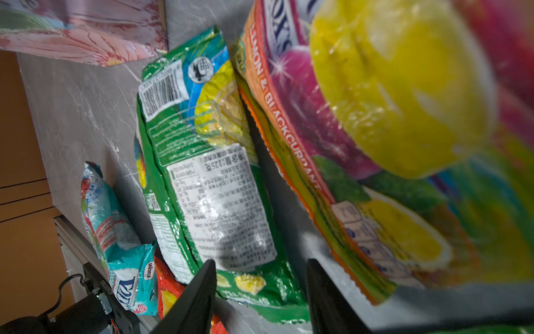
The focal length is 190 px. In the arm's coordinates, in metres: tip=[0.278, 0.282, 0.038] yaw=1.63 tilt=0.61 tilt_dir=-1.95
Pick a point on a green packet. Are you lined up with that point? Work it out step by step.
Green packet: pixel (207, 185)
Going straight down, the gripper lands at: (264, 267)
Offset right in the picture ≈ -0.028 m
Offset up in the picture ≈ 0.039 m
Picture right, in the arm's axes = (cos(yaw), sin(yaw)) = (cos(1.63), sin(1.63)) = (-0.059, 0.998)
Picture up, in the arm's axes = (-sin(yaw), cos(yaw)) = (-0.998, -0.059)
Move = offset right × picture right + offset up × picture up = -0.028 × (-0.059, 0.998) + 0.039 × (-0.998, -0.059) = (-0.037, -0.030) m
Goal = tip + move = (0.278, 0.282) + (-0.037, -0.030) = (0.241, 0.252) m
Length of the move = √((-0.037)² + (-0.030)²) = 0.048 m
Lined up (within 0.02 m)? 0.048 ≥ 0.02, so no
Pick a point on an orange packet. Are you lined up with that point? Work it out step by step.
Orange packet: pixel (303, 138)
Going straight down, the gripper lands at: (264, 267)
Offset right in the picture ≈ 0.018 m
Offset up in the picture ≈ 0.063 m
Picture right, in the arm's axes = (cos(yaw), sin(yaw)) = (cos(1.63), sin(1.63)) = (-0.059, 0.998)
Picture up, in the arm's axes = (-sin(yaw), cos(yaw)) = (-0.998, -0.059)
Move = offset right × picture right + offset up × picture up = 0.018 × (-0.059, 0.998) + 0.063 × (-0.998, -0.059) = (-0.064, 0.014) m
Goal = tip + move = (0.278, 0.282) + (-0.064, 0.014) = (0.214, 0.296) m
Length of the move = √((-0.064)² + 0.014²) = 0.066 m
Lined up (within 0.02 m)? 0.066 ≥ 0.02, so no
